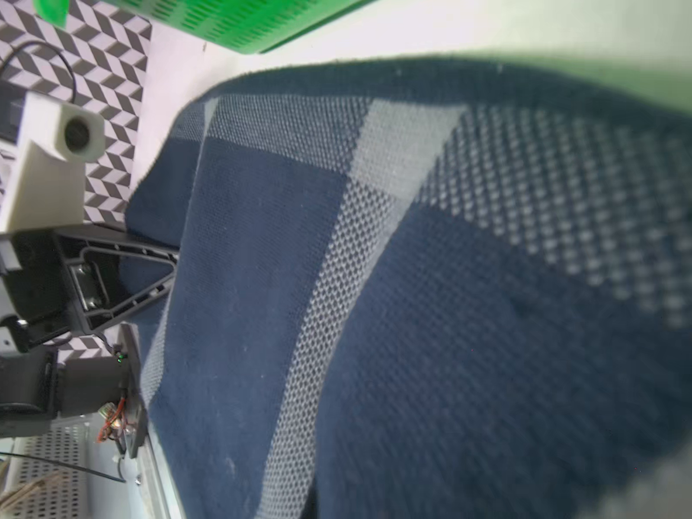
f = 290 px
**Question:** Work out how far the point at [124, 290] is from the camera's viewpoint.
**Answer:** ~7.9 in

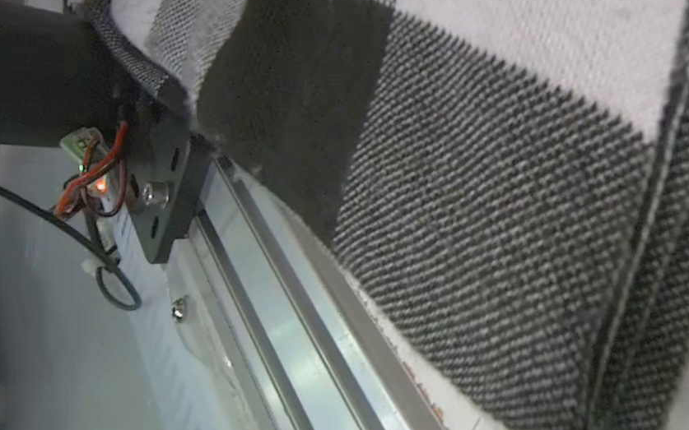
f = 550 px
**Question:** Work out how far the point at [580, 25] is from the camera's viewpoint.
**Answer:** ~3.8 in

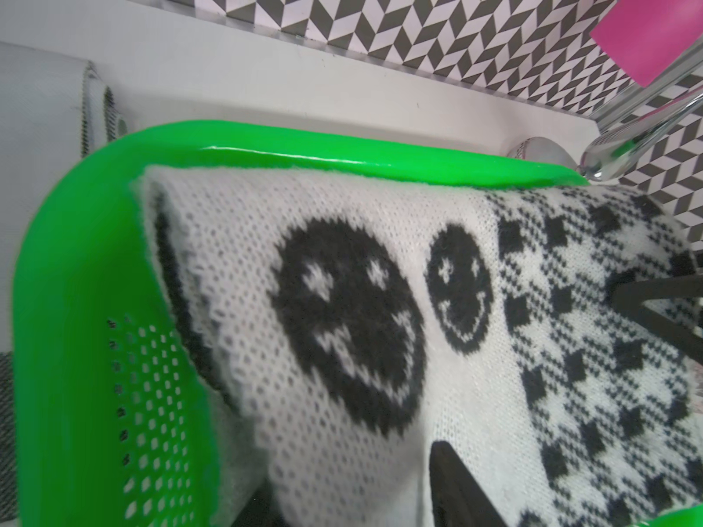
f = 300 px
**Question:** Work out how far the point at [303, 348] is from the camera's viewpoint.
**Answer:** ~3.0 in

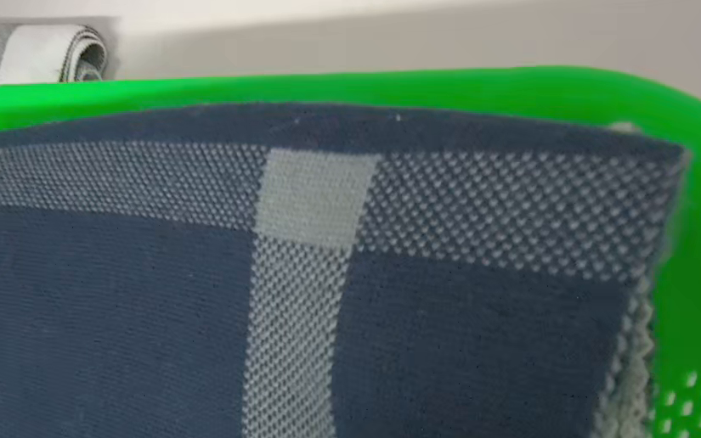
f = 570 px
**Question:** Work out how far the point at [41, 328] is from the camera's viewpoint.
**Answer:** ~6.7 in

